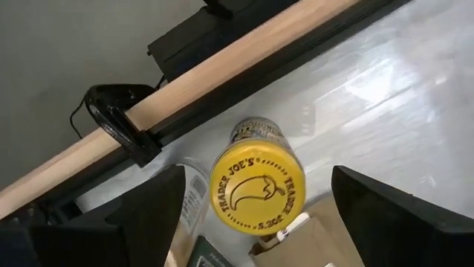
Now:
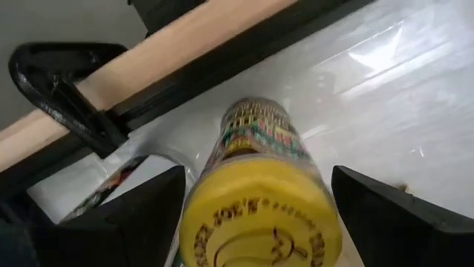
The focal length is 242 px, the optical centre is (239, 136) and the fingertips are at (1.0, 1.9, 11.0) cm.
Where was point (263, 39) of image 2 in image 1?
[260, 74]
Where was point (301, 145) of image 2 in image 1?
[285, 143]
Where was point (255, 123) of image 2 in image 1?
[253, 129]
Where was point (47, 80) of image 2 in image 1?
[106, 110]
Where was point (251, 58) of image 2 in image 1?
[250, 88]
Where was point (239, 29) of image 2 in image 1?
[243, 67]
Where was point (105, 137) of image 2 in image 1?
[145, 149]
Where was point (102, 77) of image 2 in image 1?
[142, 107]
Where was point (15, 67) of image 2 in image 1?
[90, 101]
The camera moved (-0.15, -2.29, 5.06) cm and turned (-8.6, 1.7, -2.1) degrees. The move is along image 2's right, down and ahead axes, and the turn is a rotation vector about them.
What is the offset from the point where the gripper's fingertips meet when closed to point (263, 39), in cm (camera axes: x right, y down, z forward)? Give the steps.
Same point in image 1: (260, 74)
Lens distortion: small
Without the rotation = (260, 74) rotated by (8.6, -1.7, 2.1) degrees = (257, 34)
Disparity in x = 257 − 263 = -6 px, too small to triangulate
Estimated depth ≈ 13.7 cm
Right of the camera = (x − centre x) × depth / focal length = (263 − 239) × 13.7 / 242 = 1.4 cm
Down from the camera = (y − centre y) × depth / focal length = (39 − 136) × 13.7 / 242 = -5.5 cm
Offset = (right, down, depth) − fingertips = (1.4, -5.5, 13.7) − (1.0, 1.9, 11.0) = (0.4, -7.4, 2.7) cm
Is that point where the fingertips would close? no
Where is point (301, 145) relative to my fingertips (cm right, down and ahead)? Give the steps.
Same point in image 1: (285, 143)
Lens distortion: small
Without the rotation = (285, 143) rotated by (8.6, -1.7, 2.1) degrees = (278, 108)
Disparity in y = 108 − 145 = -37 px
Pixels from centre = 108 − 136 = -28 px
Depth = (focal length × move down − pixels from centre × move ahead) / disparity = (242 × (-2.29) − (-28) × 5.06) / (-37) = (-554.18 − (-141.68)) / (-37) = -412.5 / (-37) = 11.1 cm
Right of the camera = (x − centre x) × depth / focal length = (301 − 239) × 11.1 / 242 = 2.8 cm
Down from the camera = (y − centre y) × depth / focal length = (145 − 136) × 11.1 / 242 = 0.4 cm
Offset = (right, down, depth) − fingertips = (2.8, 0.4, 11.1) − (1.0, 1.9, 11.0) = (1.8, -1.5, 0.1) cm
Is that point where the fingertips would close? maybe
